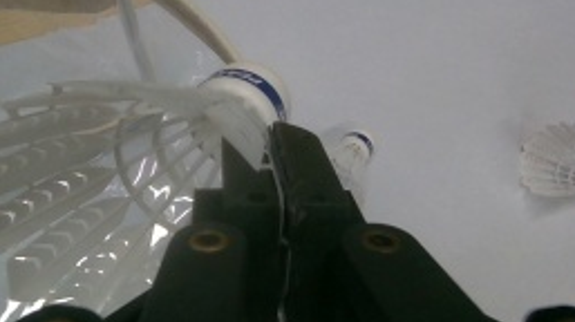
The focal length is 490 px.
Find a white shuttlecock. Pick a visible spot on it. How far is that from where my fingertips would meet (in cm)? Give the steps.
Where the fingertips would meet: pixel (264, 162), depth: about 11.2 cm
White shuttlecock: pixel (562, 168), depth: about 41.5 cm
Ahead = object depth - fingertip depth = 41.5 - 11.2 = 30.3 cm
Right of the fingertips: about 28.7 cm
Down from the fingertips: about 2.4 cm
Straight-line distance = sqrt(ahead^2 + right^2 + down^2) = sqrt(30.3^2 + 28.7^2 + 2.4^2) = 41.8 cm
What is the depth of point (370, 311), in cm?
6.1
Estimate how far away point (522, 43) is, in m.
0.48
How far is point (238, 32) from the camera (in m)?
0.42
